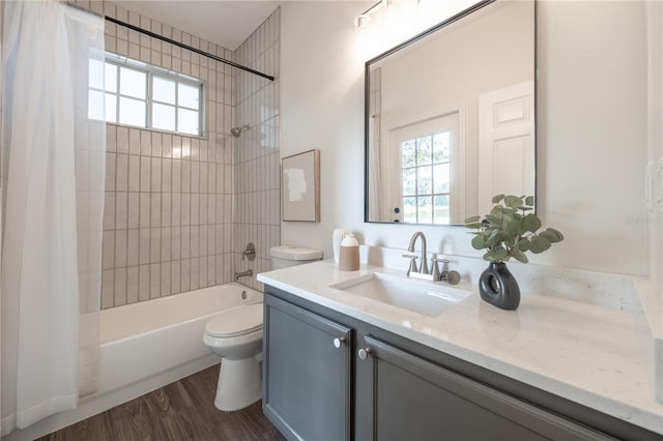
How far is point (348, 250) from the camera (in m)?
1.322
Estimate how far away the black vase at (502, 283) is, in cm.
80.1
